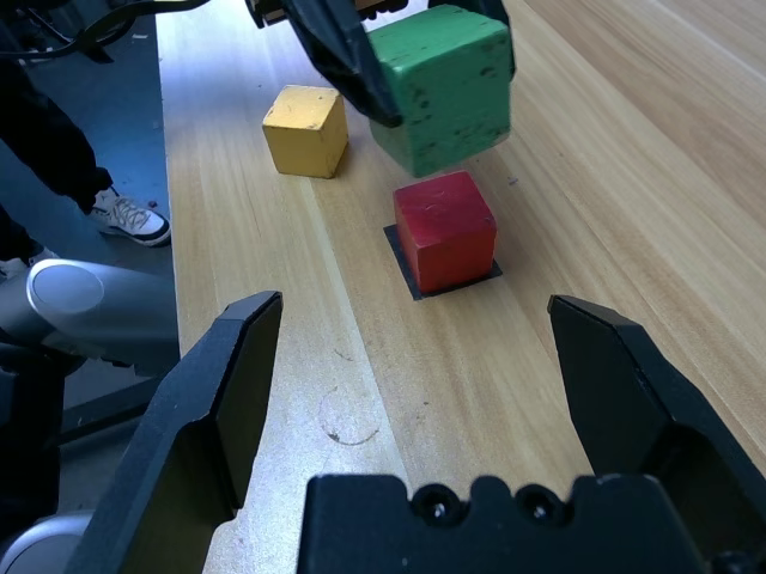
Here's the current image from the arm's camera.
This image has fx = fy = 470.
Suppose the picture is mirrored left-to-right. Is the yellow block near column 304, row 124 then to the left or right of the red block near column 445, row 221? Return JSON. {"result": "right"}
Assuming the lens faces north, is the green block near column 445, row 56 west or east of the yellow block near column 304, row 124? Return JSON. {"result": "east"}
